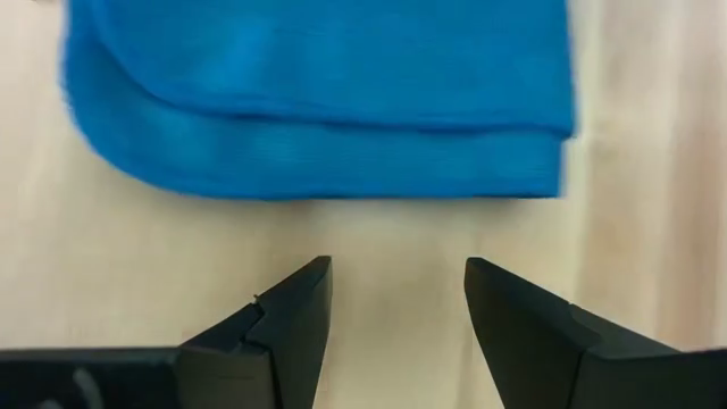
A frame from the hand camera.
Give me the range from the camera to pixel (665, 253).
a: 6.0 inches
b: 2.9 inches
a
Give me the range from the camera to pixel (117, 84).
a: 2.0 inches
b: 3.6 inches
b
Give me the range from the camera to pixel (487, 270).
a: 2.6 inches
b: 1.9 inches
c: 3.7 inches
c
Give me the range from the camera to pixel (315, 98).
a: 4.1 inches
b: 7.2 inches
a
Give me the range from the camera to pixel (236, 299).
a: 4.1 inches
b: 8.2 inches
c: 2.1 inches
d: 16.2 inches
a
Give me the range from the camera to pixel (167, 65).
a: 2.0 inches
b: 3.7 inches
b
i need the depth for pixel (117, 138)
a: 6.7 inches
b: 3.6 inches
b
